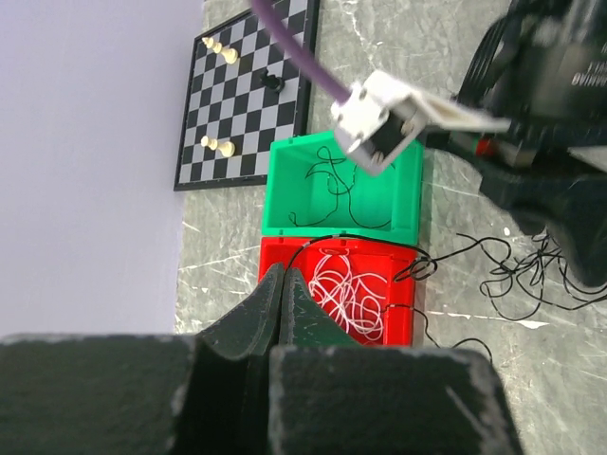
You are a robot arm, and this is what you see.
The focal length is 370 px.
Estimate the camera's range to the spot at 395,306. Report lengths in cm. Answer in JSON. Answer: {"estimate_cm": 37.9}
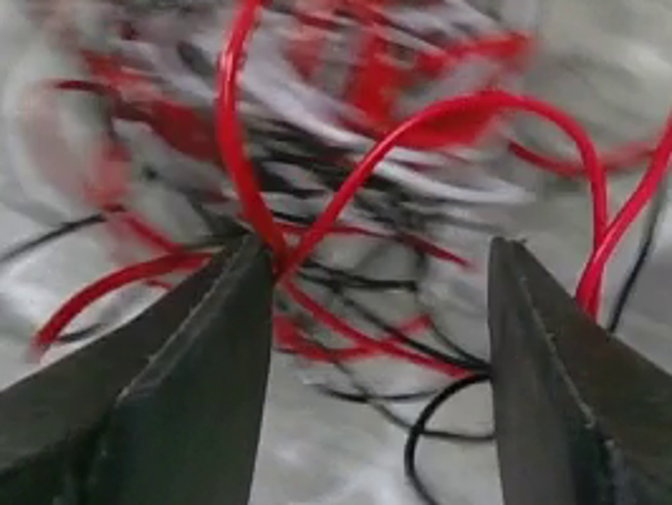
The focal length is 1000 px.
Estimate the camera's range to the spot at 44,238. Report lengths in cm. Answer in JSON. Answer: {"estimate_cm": 25.4}
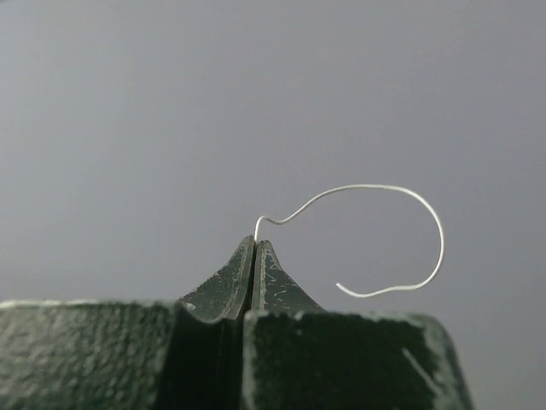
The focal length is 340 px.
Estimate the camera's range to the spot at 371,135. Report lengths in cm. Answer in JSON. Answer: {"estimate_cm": 34.1}
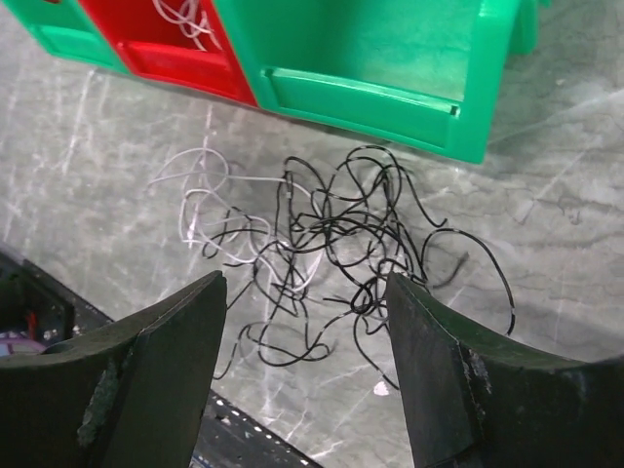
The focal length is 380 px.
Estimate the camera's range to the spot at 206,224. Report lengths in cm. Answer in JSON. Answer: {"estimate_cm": 28.6}
